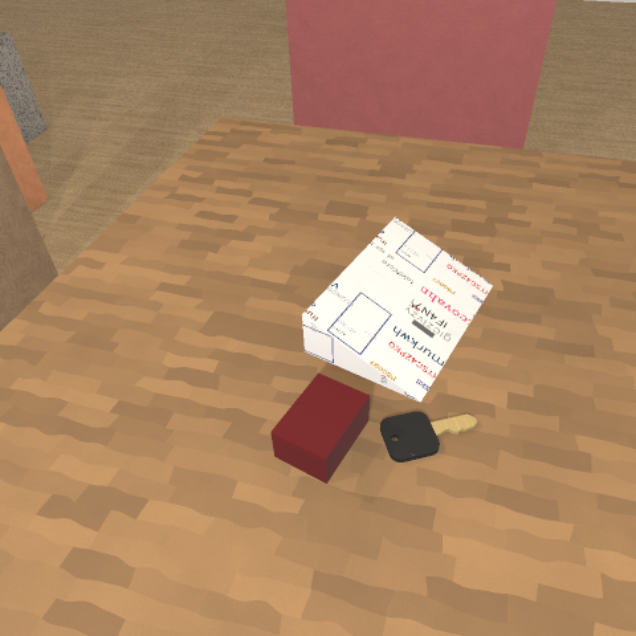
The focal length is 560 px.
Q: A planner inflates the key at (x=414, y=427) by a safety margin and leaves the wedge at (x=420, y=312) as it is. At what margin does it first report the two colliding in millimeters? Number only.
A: 8
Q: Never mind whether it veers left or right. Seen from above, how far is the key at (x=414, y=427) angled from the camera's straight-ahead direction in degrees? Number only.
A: 79
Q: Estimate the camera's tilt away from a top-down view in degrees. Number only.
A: 47
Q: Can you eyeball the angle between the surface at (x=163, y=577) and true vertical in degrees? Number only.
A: 90
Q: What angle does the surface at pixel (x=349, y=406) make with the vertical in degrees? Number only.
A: 90
